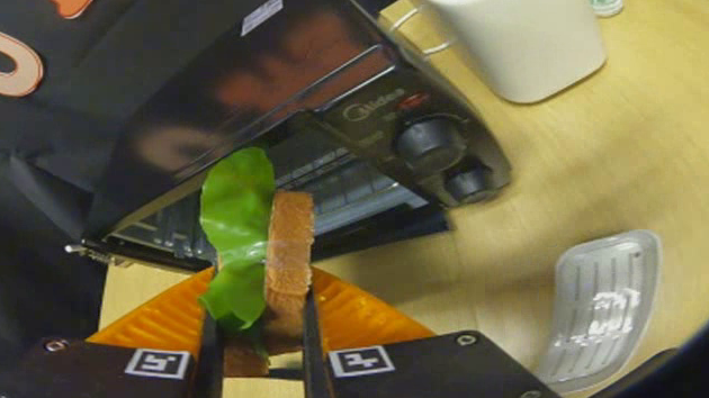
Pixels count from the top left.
Operator: Next: the spot at (x=150, y=340) or the spot at (x=465, y=295), which is closer to the camera? Return JSON.
Robot: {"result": "spot at (x=150, y=340)"}
Operator: Which one is closer up, the spot at (x=319, y=125) or the spot at (x=299, y=265)? Return JSON.
Robot: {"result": "spot at (x=299, y=265)"}
Operator: Quick one: depth of the spot at (x=384, y=227) (mm)? Return JSON.
Robot: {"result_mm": 319}
